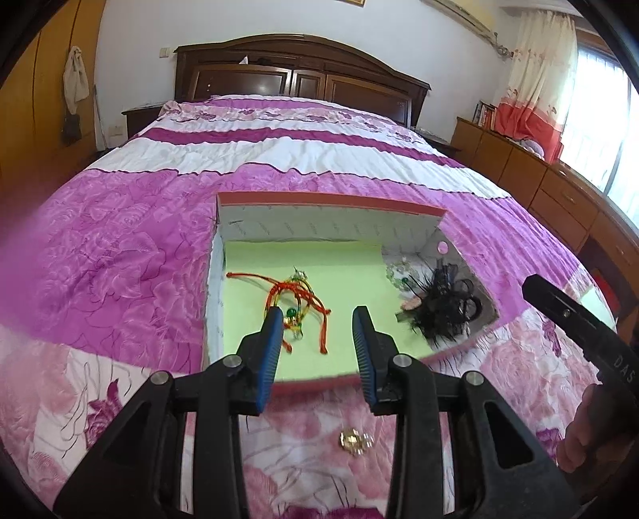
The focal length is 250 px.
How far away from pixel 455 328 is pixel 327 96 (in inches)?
70.75

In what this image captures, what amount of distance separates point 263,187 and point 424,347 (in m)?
0.336

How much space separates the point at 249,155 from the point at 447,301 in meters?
0.511

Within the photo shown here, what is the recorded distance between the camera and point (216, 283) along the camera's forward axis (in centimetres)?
21.4

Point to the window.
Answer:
(615,132)

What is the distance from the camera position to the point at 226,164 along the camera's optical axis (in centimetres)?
48.3

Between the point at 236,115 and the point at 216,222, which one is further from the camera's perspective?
the point at 236,115

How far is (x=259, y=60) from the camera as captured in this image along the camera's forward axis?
52.37 inches

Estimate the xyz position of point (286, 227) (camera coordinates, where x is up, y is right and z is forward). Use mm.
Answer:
(29, -31, 258)

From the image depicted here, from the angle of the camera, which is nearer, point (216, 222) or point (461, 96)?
point (216, 222)

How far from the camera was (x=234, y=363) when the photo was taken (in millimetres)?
75

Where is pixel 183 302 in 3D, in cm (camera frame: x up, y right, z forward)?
(-4.5, -12.6, 20.7)

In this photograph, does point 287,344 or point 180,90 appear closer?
point 287,344

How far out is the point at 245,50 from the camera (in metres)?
1.253

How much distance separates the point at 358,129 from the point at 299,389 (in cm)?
112.0

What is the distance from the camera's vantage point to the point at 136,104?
1.302 m

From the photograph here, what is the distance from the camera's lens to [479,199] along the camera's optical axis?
2.025 feet

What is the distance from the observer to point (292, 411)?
0.157m
